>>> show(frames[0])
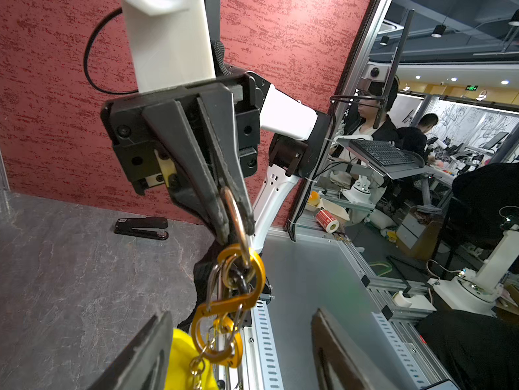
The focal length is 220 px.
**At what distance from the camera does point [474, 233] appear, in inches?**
around 80 inches

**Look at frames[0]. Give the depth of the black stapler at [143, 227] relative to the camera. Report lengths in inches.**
around 25 inches

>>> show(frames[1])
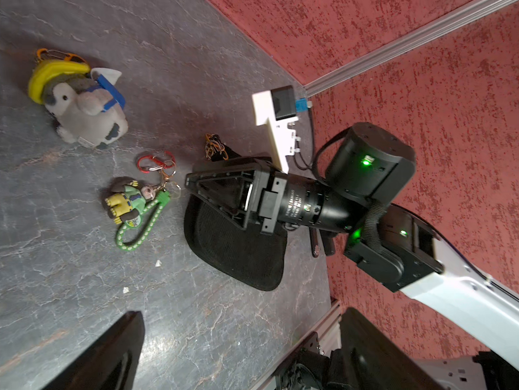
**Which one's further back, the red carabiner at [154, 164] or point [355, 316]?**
the red carabiner at [154, 164]

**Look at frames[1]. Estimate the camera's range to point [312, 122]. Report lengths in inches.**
around 33 inches

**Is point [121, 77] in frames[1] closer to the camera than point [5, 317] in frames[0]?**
yep

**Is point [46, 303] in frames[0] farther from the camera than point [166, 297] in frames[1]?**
yep

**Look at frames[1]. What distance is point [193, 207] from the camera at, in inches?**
around 13 inches

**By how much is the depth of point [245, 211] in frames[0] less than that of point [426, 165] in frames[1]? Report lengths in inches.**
23 inches

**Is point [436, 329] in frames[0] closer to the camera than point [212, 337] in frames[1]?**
nope

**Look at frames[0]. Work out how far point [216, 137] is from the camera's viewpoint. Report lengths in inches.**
around 5 inches

